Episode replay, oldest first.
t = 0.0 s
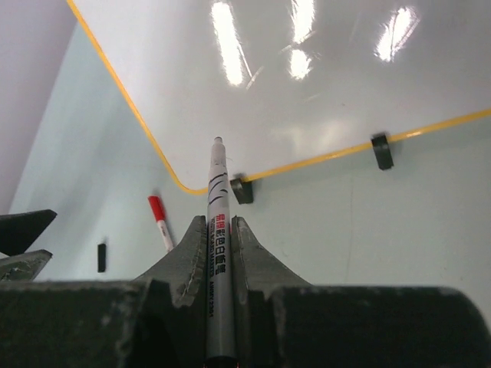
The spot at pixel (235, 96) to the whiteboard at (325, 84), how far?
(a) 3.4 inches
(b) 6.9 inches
(a)

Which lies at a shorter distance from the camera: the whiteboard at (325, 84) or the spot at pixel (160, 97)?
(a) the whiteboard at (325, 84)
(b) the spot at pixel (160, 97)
(a)

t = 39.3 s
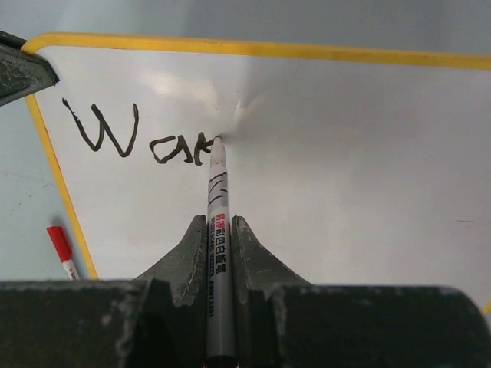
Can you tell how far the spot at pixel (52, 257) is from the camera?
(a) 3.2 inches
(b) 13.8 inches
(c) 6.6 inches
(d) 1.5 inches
(b)

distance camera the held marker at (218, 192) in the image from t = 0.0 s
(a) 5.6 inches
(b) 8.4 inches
(a)

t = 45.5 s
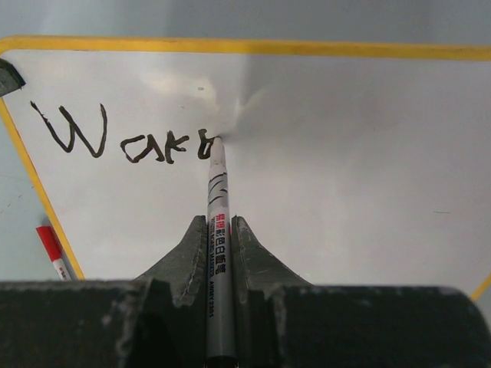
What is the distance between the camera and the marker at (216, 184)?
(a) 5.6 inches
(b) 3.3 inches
(a)

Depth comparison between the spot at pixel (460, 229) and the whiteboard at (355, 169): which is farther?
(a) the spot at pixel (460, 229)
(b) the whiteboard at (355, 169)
(a)

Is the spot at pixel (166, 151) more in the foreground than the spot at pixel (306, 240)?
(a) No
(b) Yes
(b)

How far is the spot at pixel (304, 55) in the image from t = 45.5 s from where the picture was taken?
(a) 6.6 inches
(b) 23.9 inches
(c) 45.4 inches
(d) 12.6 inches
(a)

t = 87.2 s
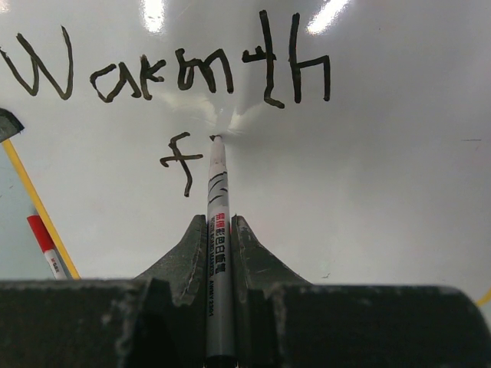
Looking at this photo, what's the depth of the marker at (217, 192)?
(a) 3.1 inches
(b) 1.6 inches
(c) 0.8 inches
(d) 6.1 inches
(d)

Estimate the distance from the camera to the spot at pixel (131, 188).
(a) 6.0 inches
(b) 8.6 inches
(b)

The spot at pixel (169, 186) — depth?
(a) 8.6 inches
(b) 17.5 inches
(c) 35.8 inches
(a)

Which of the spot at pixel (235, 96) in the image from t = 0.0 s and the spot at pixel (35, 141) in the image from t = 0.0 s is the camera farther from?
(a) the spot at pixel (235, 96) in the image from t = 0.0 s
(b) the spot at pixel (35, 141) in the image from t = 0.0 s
(b)

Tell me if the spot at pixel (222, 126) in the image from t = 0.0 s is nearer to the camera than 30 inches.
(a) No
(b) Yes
(b)

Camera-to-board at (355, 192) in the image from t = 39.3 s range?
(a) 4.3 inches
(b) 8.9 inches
(b)

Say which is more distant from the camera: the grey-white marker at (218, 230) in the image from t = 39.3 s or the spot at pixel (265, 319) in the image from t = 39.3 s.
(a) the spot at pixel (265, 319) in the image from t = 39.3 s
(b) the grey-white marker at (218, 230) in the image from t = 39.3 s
(b)

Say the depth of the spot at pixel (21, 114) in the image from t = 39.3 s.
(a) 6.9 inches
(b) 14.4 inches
(b)

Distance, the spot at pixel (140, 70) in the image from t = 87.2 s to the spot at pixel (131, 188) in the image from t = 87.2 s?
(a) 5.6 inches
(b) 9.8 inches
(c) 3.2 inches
(c)

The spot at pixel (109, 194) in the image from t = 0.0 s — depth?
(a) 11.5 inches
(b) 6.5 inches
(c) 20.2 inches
(c)

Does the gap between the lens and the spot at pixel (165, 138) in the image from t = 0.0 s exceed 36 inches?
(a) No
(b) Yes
(a)

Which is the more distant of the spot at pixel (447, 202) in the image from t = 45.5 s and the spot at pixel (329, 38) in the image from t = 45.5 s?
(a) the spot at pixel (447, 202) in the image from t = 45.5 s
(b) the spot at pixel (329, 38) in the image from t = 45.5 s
(b)

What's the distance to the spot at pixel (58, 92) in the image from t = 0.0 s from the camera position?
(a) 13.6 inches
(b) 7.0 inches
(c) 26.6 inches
(c)

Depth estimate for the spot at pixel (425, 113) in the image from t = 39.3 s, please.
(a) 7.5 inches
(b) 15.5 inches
(a)

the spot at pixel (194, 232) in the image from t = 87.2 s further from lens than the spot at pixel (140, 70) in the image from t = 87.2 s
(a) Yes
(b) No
(b)

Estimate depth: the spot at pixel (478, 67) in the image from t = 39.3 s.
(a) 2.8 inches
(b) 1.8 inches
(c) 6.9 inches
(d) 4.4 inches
(c)

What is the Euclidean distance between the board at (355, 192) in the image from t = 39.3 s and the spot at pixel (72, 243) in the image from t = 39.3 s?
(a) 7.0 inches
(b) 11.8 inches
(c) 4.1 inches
(b)

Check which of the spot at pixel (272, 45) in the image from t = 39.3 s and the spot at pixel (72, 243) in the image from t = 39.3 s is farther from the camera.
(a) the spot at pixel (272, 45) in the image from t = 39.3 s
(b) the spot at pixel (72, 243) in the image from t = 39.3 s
(b)

